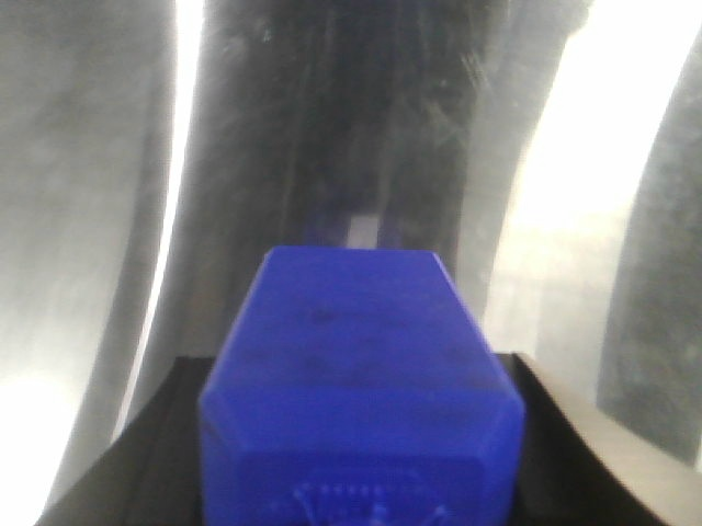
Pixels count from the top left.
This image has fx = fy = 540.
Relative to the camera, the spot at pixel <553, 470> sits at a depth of 8.0cm.
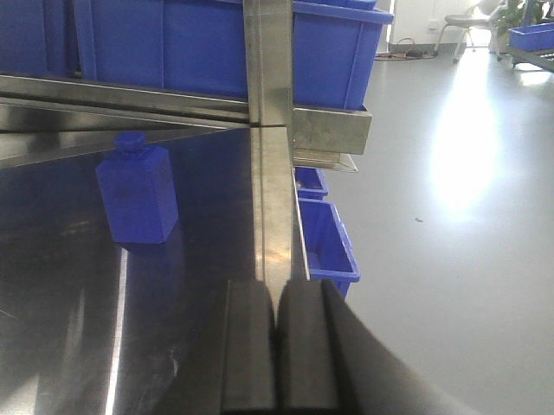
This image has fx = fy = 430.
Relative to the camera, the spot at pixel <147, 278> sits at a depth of 31.1cm.
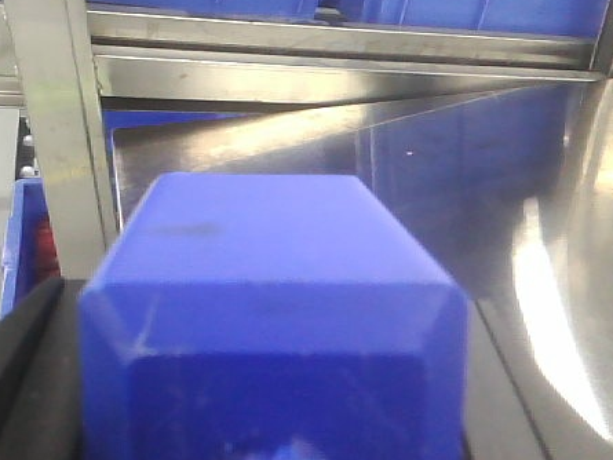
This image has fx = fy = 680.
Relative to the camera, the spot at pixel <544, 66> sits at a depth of 76.8cm.
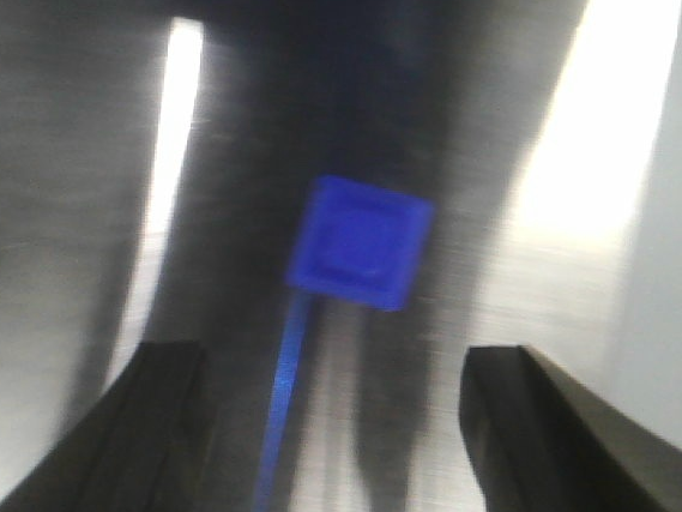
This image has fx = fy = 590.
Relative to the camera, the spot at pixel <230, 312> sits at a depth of 28.5cm.
